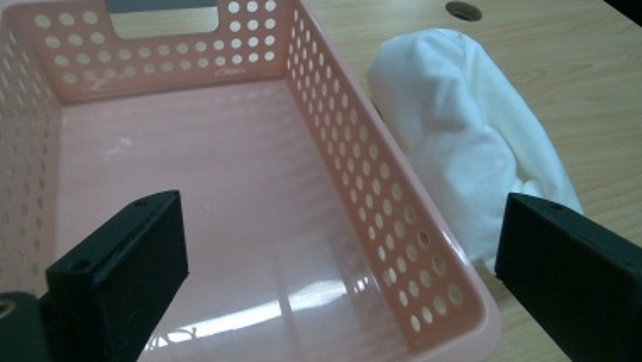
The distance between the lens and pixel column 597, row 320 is 0.069 m.
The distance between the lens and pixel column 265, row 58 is 0.334 m.
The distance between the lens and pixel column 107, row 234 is 0.072 m.
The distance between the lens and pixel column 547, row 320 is 0.081 m.
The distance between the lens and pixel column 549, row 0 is 0.543 m.
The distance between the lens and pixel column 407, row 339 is 0.218 m.
